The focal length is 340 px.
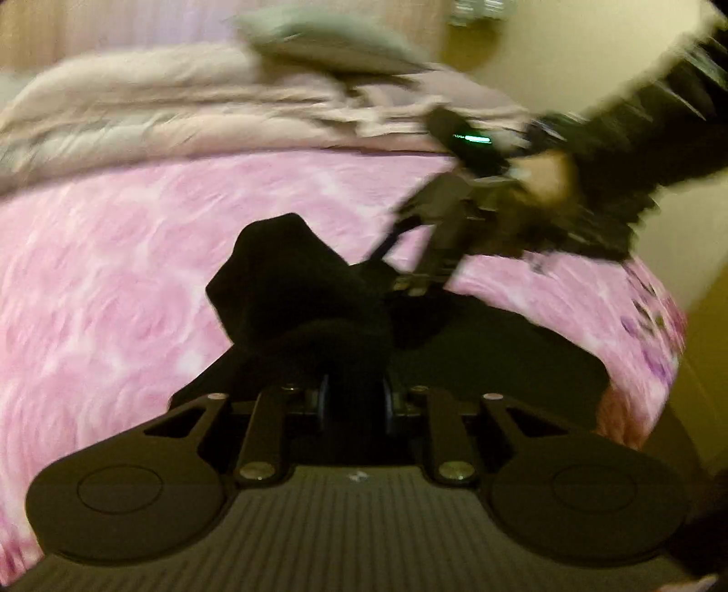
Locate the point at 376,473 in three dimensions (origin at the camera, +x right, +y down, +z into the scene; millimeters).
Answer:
(3, 36, 62)

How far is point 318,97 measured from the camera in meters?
0.588

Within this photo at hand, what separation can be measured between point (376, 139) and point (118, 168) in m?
0.514

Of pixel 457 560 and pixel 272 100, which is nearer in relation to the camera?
pixel 457 560

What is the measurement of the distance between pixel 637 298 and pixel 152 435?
0.830 meters

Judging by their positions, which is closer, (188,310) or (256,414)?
(256,414)

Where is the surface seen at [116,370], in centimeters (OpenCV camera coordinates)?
(-20.7, 6.1, 22.1)

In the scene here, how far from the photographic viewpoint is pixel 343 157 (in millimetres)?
623

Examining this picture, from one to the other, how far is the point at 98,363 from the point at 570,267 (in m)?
0.720

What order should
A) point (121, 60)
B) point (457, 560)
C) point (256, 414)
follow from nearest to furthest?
point (457, 560), point (256, 414), point (121, 60)

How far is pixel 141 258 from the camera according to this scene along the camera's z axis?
12.41 inches

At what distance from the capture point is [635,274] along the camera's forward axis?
64.1 cm

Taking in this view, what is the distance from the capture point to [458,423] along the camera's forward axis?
0.080 meters

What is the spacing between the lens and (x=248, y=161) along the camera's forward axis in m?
0.531

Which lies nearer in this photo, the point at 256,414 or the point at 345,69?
the point at 256,414

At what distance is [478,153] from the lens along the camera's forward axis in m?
0.227

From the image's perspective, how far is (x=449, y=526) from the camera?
0.046 metres

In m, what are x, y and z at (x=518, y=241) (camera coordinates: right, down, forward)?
(0.138, -0.050, 0.274)

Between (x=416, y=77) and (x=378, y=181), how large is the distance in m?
0.366

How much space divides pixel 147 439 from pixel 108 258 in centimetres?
35.0

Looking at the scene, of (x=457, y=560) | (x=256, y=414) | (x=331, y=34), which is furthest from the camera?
(x=331, y=34)

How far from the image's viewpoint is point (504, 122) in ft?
2.684

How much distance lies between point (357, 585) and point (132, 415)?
0.247 metres
